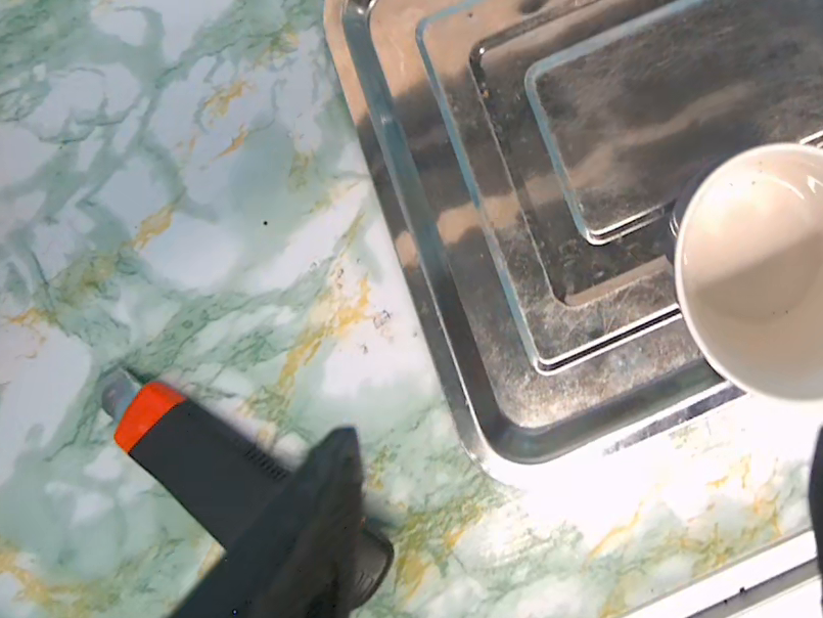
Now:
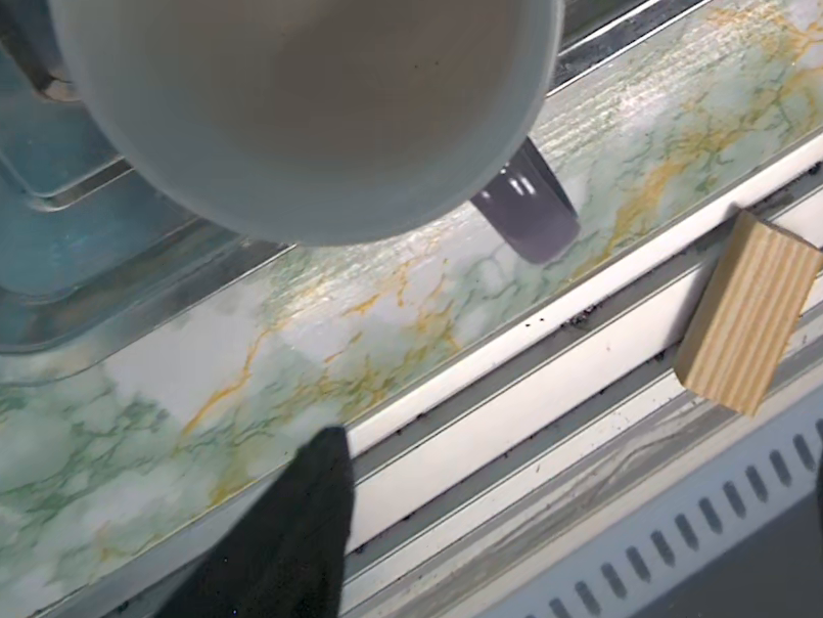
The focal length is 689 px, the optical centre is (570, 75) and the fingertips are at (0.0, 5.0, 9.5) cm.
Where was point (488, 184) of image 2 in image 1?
out of view
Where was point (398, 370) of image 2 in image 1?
[736, 542]
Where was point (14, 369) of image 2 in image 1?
[515, 475]
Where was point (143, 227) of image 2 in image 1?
[592, 393]
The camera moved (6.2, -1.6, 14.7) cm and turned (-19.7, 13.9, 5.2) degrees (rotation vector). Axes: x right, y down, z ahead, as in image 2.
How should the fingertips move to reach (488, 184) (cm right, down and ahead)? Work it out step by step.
In image 1: out of view, so can't triangulate
Depth: about 13.3 cm
Right of the camera = (x - centre x) * depth / focal length = (488 - 570) * 13.3 / 689 = -1.6 cm
Down from the camera = (y - centre y) * depth / focal length = (184 - 75) * 13.3 / 689 = 2.1 cm
Offset = (right, down, depth) - fingertips = (-1.6, 2.1, 13.3) - (0.0, 5.0, 9.5) = (-1.6, -2.9, 3.8) cm
Would the fingertips close on that exact spot? no
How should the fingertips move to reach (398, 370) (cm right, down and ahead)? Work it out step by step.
In image 1: (736, 542)
Lens distortion: small
With the camera's turn undone = (736, 542) rotated by (19.7, -13.9, -5.2) degrees = (578, 237)
Parallax in x = 578 - 398 = 180 px
Pixels from centre = 578 - 570 = 8 px
Depth = (focal length * move right - pixels from centre * move ahead) / parallax = (689 * 6.2 - 8 * 14.7) / 180 = (4271.8 - 117.6) / 180 = 4154.2 / 180 = 23.1 cm
Right of the camera: about -5.8 cm
Down from the camera: about 9.3 cm
Offset = (right, down, depth) - fingertips = (-5.8, 9.3, 23.1) - (0.0, 5.0, 9.5) = (-5.8, 4.3, 13.6) cm
Would the fingertips close on that exact spot? no
